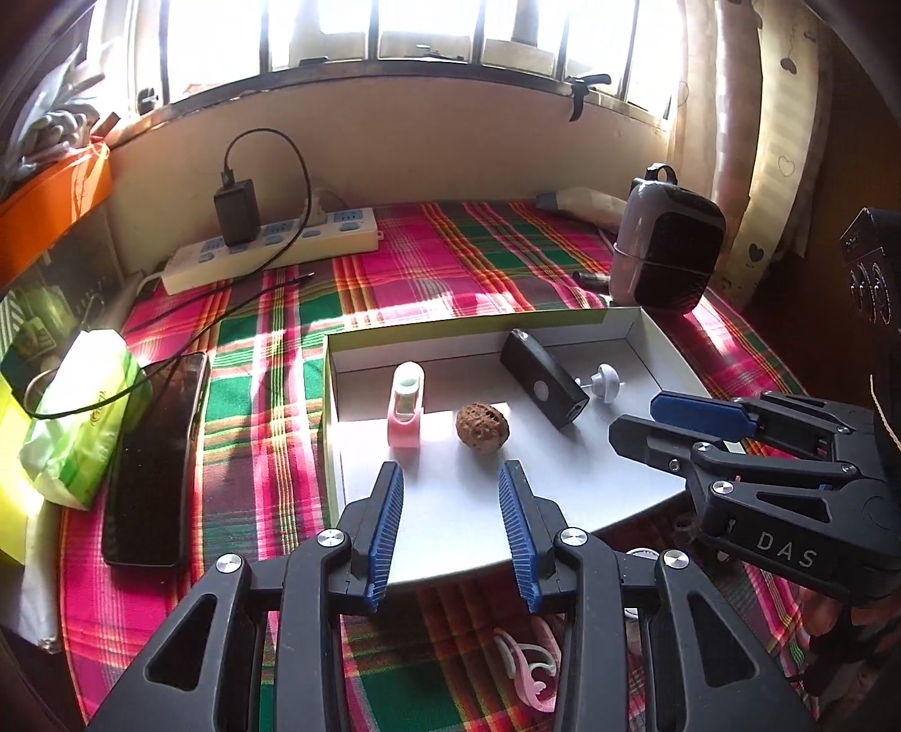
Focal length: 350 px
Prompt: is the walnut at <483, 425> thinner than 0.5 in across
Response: Nope

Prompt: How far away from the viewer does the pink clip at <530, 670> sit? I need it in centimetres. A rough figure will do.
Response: Roughly 11 cm

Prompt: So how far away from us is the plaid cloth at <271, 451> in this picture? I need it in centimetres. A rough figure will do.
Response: Roughly 18 cm

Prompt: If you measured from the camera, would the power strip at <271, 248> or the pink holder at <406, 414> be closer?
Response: The pink holder

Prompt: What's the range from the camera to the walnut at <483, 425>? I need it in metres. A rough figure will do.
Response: Roughly 0.18 m

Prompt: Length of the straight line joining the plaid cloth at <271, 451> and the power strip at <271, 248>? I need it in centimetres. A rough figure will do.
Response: Roughly 23 cm

